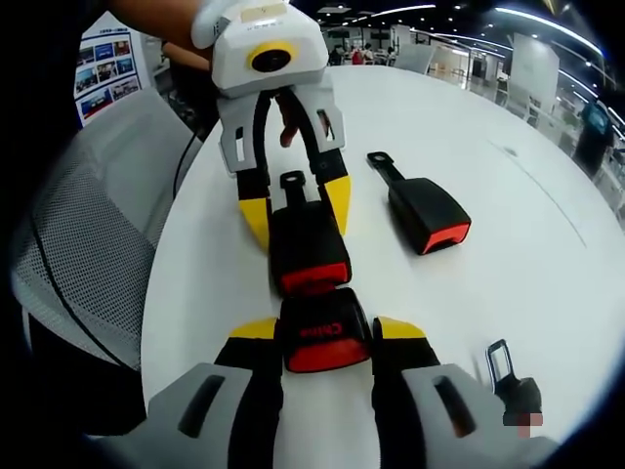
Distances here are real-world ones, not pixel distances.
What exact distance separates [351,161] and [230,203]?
156 millimetres

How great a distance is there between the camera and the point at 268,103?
0.484ft

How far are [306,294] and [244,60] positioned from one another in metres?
0.15

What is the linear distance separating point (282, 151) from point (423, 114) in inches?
13.39

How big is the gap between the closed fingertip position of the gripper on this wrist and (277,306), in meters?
0.04

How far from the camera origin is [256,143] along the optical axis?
0.468 feet

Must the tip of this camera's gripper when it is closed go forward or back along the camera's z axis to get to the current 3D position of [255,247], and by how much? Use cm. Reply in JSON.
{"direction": "forward", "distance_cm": 5.1}

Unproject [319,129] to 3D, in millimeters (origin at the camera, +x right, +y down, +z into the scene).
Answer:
(1, -77, 144)

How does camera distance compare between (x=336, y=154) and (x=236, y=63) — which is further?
(x=336, y=154)

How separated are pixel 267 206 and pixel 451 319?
163 mm

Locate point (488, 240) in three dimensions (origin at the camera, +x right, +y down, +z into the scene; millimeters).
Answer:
(167, 10, 153)

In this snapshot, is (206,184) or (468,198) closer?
(468,198)

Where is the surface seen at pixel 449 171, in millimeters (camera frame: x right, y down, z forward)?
(174, -79, 227)

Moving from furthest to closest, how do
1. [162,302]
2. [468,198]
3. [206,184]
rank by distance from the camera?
[206,184] > [468,198] > [162,302]

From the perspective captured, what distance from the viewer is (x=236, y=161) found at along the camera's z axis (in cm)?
14.2

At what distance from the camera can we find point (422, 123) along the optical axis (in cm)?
34.1

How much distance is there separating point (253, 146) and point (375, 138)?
226 mm

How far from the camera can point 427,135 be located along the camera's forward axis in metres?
0.30

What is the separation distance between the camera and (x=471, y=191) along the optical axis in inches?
7.85

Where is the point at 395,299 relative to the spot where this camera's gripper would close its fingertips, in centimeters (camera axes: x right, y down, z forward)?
(5.1, -1.3, 0.8)

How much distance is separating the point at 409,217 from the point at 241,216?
16.1cm

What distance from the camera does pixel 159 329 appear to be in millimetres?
126

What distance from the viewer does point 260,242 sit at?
0.590ft

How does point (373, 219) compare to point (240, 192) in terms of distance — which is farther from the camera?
point (373, 219)

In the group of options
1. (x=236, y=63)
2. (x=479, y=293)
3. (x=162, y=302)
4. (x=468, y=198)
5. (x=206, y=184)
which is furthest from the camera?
(x=206, y=184)

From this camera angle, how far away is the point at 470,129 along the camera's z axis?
1.093 feet

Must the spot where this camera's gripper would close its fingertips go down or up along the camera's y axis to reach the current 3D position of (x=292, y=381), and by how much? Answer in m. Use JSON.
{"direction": "down", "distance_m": 0.032}
